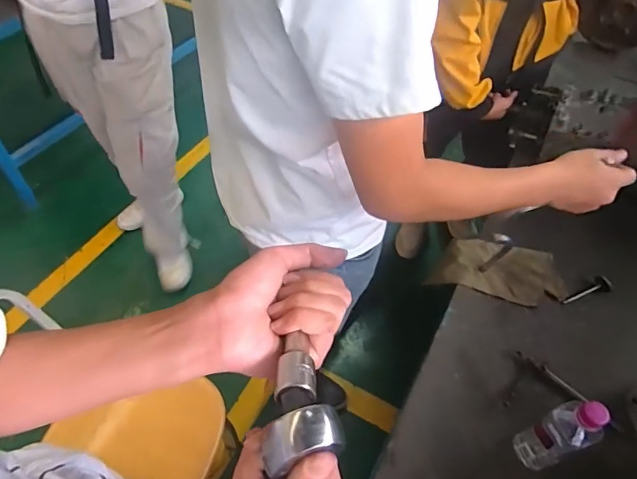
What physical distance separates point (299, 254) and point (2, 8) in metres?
2.100

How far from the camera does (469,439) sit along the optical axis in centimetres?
75.2

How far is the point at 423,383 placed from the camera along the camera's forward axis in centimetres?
82.6

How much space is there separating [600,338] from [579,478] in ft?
0.864

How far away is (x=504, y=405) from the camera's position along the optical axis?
79.1 centimetres

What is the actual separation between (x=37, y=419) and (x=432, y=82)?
420 millimetres

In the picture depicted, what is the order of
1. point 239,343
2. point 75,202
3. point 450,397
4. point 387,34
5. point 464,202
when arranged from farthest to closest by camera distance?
point 75,202
point 450,397
point 464,202
point 387,34
point 239,343

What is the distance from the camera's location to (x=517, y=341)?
87.4 centimetres

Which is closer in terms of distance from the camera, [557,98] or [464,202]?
[464,202]

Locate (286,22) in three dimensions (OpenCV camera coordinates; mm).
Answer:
(-30, -199, 414)

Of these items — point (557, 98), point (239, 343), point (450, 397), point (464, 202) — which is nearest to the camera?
point (239, 343)

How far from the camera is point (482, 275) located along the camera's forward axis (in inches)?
37.76

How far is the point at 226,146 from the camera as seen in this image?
0.777m

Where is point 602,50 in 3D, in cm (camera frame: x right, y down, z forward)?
(96.0, -63.9, 156.7)

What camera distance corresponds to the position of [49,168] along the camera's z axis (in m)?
2.123

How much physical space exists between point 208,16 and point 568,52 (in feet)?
4.680

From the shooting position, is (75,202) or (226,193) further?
(75,202)

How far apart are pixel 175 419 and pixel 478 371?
0.803 m

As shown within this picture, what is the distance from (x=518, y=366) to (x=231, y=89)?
692 millimetres

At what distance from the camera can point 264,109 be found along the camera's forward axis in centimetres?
56.6

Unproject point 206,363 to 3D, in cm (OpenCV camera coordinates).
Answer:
(-6.9, 7.6, 27.7)

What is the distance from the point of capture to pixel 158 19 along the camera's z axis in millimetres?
1167

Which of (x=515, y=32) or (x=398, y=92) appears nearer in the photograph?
(x=398, y=92)
